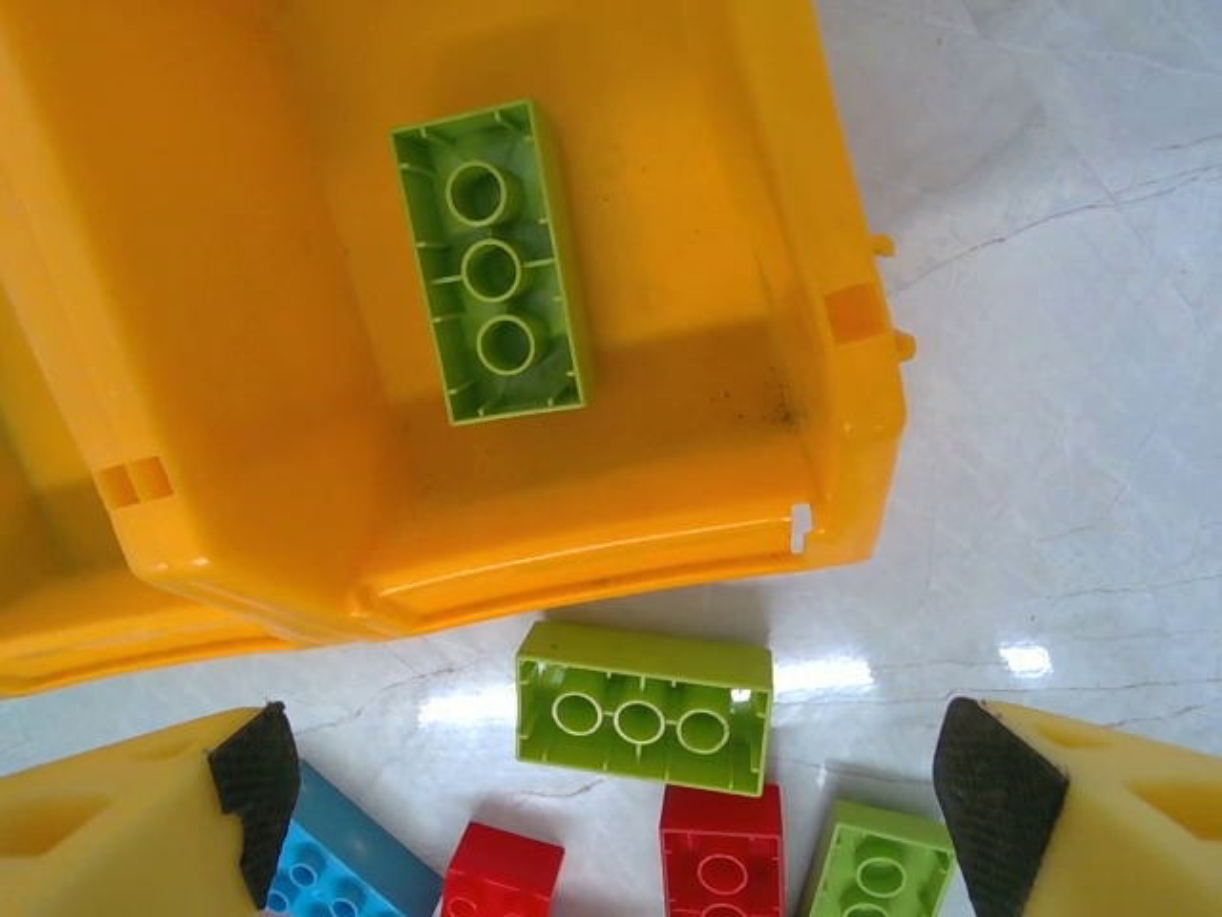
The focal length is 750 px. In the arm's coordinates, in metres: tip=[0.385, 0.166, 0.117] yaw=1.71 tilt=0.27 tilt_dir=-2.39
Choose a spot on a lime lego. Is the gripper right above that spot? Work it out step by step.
Lime lego: pixel (646, 707)
Going straight down, the gripper lands at: (662, 557)
Offset right in the picture ≈ -0.007 m
Offset up in the picture ≈ -0.053 m
Picture right, in the arm's axes = (cos(yaw), sin(yaw)) = (cos(1.71), sin(1.71)) = (-0.139, 0.990)
Picture up, in the arm's axes = (-sin(yaw), cos(yaw)) = (-0.990, -0.139)
Move = offset right × picture right + offset up × picture up = -0.007 × (-0.139, 0.990) + (-0.053) × (-0.990, -0.139) = (0.053, 0.000) m
Goal = tip + move = (0.385, 0.166) + (0.053, 0.000) = (0.438, 0.166) m
Distance to move = √(0.053² + 0.000²) = 0.053 m
Lined up (within 0.02 m)? 0.053 ≥ 0.02, so no
